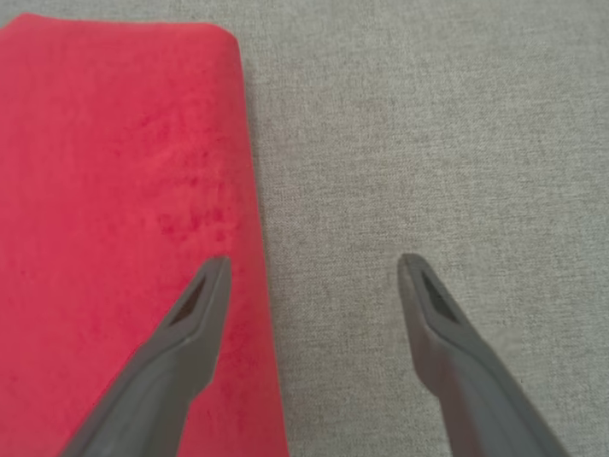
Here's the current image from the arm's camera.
farther object (point (505, 407) | point (334, 273)) ... point (334, 273)
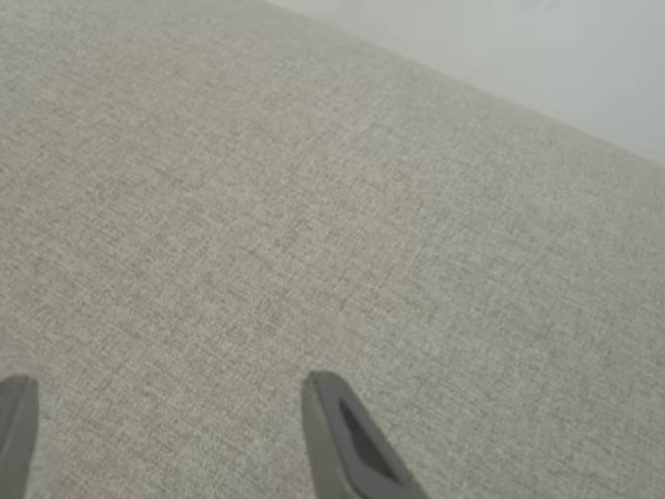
farther object (point (166, 52) | point (115, 127)) ... point (166, 52)
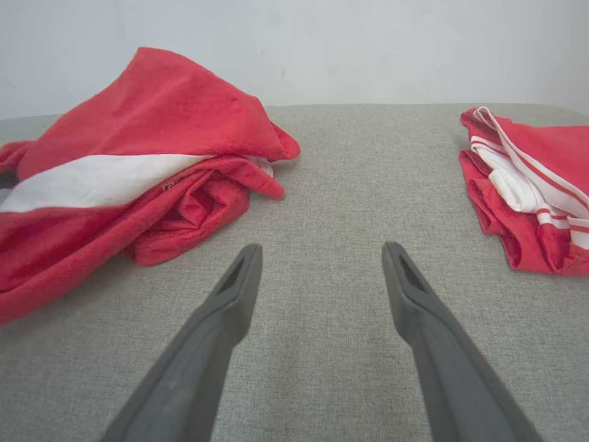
farther object (point (202, 91) | point (70, 415)) ... point (202, 91)
